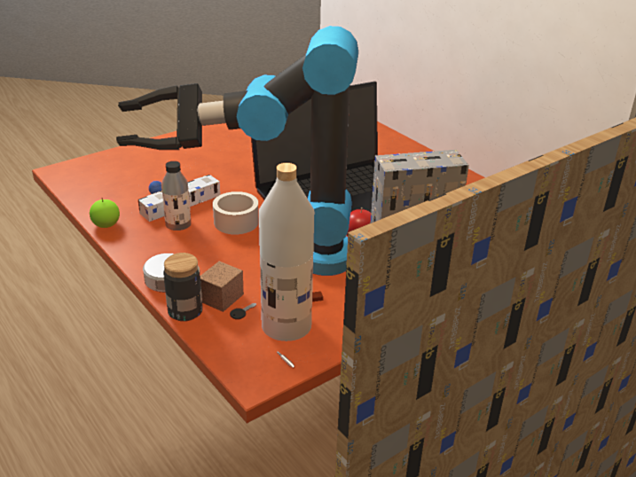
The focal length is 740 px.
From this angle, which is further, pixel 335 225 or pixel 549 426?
pixel 335 225

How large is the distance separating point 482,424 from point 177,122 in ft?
2.392

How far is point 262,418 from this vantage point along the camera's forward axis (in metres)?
1.993

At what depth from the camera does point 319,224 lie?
1373 mm

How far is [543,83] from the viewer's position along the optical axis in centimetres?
155.7

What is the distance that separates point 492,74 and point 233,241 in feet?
2.258

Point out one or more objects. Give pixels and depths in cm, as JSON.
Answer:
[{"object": "key", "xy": [240, 312], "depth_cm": 132.4}, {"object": "jar", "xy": [183, 286], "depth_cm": 125.6}, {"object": "bottle", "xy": [176, 198], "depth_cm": 150.8}]

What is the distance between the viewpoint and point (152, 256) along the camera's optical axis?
57.83 inches

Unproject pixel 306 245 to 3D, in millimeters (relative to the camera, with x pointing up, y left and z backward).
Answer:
(-11, 18, -1177)

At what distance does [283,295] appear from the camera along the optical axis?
1.214 m

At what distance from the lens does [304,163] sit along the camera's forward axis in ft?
5.639

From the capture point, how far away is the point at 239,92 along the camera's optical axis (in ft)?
4.315

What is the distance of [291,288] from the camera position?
120.7 cm

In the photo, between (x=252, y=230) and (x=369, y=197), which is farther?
(x=369, y=197)

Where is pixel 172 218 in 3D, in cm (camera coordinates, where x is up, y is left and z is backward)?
(4.1, 30.2, -153.5)

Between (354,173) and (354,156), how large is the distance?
0.151 ft

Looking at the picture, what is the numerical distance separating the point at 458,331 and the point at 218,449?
1.159 meters

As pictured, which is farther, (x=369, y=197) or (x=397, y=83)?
(x=397, y=83)
